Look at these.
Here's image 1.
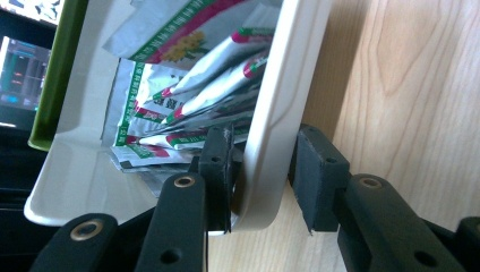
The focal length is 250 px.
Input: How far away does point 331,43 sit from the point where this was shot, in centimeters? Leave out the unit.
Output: 13.6
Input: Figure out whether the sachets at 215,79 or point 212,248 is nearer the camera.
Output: sachets at 215,79
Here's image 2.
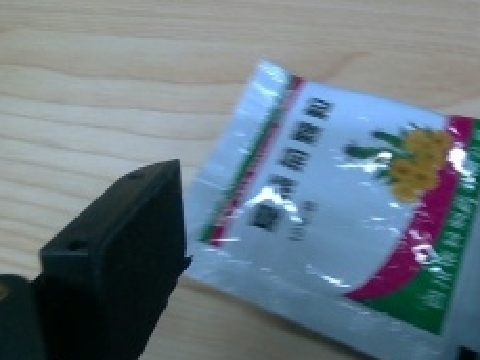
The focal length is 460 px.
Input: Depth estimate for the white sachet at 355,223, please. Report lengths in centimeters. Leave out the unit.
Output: 11.5
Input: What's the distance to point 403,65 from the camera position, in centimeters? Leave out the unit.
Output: 14.0
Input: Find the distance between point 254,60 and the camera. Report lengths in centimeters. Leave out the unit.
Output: 15.4
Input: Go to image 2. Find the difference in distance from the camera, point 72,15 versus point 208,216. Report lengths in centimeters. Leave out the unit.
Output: 5.5
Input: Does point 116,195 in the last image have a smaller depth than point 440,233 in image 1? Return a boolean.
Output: false
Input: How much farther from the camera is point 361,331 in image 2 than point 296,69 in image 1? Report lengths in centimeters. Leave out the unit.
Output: 2.8
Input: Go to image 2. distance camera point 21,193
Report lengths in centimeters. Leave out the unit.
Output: 15.0
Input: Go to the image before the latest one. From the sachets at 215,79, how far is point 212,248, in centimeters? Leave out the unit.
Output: 15.0
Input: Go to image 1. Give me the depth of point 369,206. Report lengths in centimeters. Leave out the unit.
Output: 6.0
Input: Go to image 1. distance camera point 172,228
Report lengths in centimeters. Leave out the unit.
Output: 5.3
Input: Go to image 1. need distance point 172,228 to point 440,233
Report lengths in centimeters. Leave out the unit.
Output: 6.6
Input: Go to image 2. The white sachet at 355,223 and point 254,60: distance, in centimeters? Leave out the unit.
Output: 6.9
